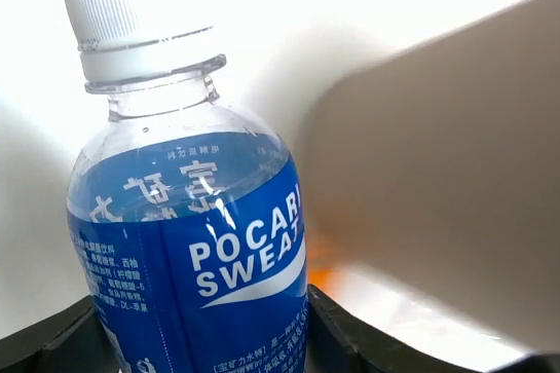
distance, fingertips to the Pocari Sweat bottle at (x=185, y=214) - 7.2 cm
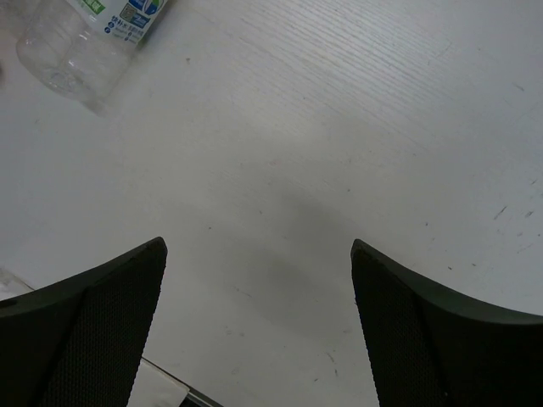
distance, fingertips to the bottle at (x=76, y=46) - 31.9 cm
